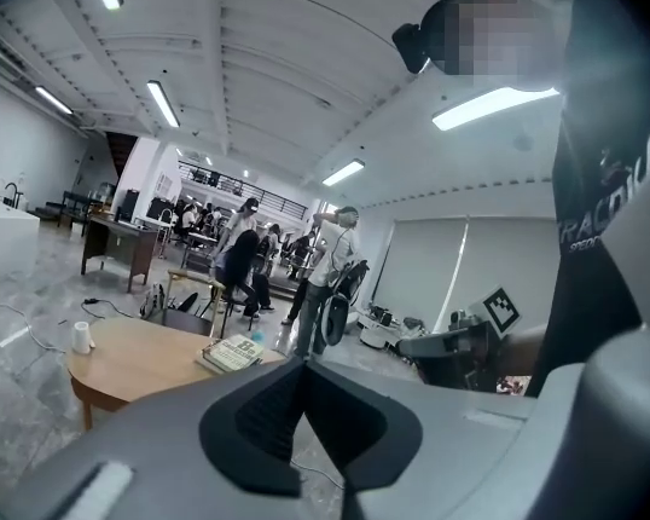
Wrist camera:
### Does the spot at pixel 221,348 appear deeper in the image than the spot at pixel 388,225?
no

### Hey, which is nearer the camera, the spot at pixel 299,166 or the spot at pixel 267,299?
spot at pixel 267,299

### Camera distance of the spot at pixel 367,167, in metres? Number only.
3.11

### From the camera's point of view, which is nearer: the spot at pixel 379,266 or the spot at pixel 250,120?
spot at pixel 250,120

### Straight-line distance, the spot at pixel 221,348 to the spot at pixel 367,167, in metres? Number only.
3.42

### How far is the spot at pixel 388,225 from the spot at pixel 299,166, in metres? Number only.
2.45

